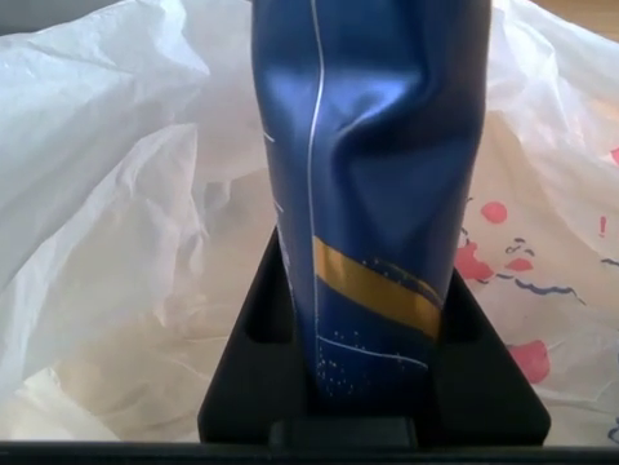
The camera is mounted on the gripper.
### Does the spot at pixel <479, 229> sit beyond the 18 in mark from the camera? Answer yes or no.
no

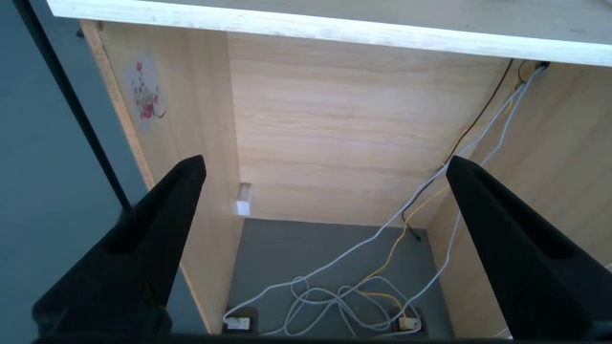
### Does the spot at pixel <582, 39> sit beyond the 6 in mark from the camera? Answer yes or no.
yes

